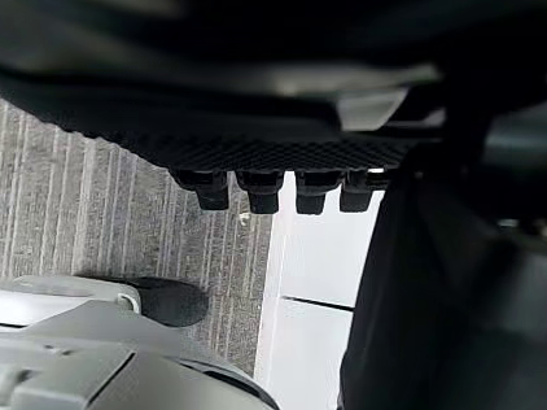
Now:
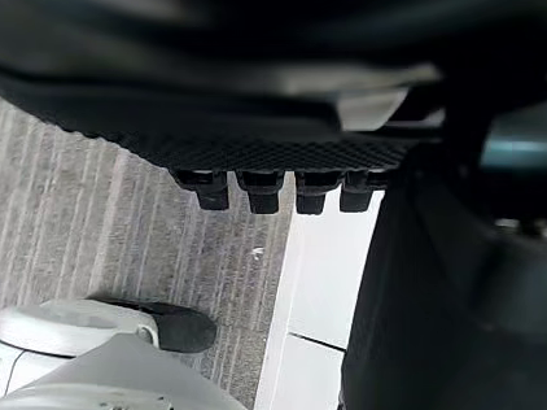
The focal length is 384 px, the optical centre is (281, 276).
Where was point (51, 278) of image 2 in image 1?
[32, 260]
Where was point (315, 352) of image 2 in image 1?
[312, 312]
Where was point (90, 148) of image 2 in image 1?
hidden
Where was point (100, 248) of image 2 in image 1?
[79, 225]
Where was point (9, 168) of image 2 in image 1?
out of view
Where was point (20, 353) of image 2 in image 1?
out of view
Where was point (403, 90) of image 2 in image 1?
on the gripper
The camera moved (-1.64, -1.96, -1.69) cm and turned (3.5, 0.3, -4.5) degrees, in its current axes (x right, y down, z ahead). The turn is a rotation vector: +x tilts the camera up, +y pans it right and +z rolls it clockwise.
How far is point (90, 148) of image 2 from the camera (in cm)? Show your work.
In image 1: hidden, so can't triangulate
Estimated depth ≈ 55.8 cm
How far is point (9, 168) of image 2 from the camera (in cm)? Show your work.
In image 1: out of view, so can't triangulate
Estimated depth ≈ 53.3 cm
